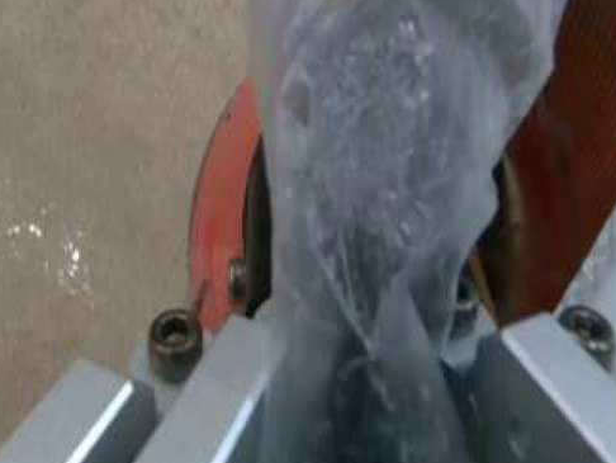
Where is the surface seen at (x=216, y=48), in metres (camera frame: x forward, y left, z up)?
(0.518, 0.079, 0.117)

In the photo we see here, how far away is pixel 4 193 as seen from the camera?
421 mm

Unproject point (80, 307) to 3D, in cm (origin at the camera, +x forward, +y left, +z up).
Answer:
(42.6, 15.7, -3.9)

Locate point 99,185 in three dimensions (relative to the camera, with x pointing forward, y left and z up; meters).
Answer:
(0.451, 0.155, 0.026)

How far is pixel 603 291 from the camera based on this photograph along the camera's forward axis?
15.2 cm

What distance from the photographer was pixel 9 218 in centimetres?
41.9

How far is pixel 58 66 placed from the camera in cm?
45.8

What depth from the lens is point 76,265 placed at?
16.99 inches

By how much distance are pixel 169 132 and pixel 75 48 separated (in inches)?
3.45

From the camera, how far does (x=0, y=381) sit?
395 mm

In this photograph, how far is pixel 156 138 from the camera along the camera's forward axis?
18.84 inches

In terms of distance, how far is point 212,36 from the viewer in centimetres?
52.0

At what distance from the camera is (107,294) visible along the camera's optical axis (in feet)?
1.429
